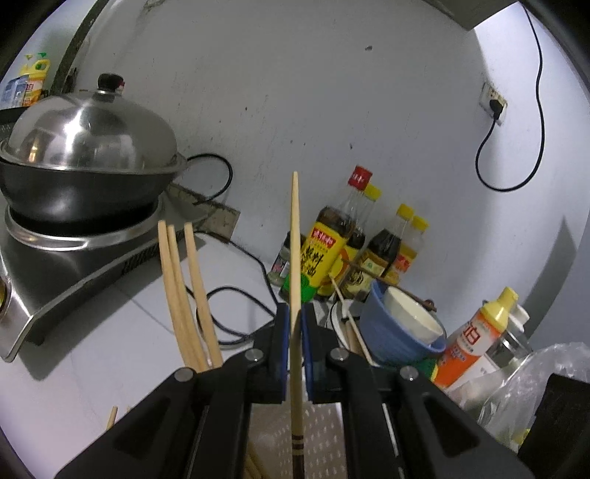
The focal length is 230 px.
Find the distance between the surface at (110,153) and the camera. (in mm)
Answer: roughly 154 millimetres
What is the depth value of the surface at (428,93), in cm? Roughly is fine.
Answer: roughly 33 centimetres
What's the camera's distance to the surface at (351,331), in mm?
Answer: roughly 334 millimetres
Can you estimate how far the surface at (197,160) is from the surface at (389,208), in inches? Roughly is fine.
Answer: roughly 17 inches
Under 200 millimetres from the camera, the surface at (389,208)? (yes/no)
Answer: no
